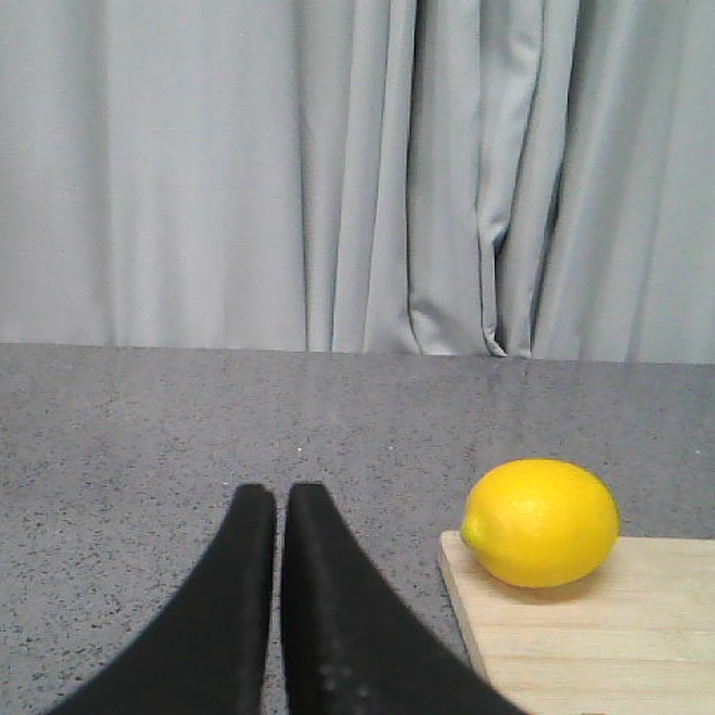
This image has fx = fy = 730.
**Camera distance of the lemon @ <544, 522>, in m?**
around 0.372 m

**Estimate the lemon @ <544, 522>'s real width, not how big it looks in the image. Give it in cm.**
around 8.2 cm

